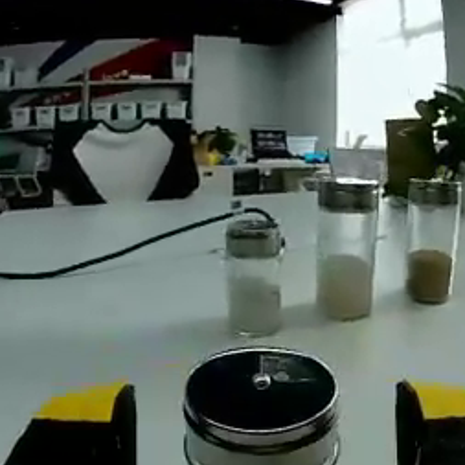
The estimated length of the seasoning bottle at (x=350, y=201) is 12.3 centimetres.
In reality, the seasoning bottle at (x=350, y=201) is 4.9 centimetres wide.
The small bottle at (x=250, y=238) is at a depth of 29.2 centimetres.
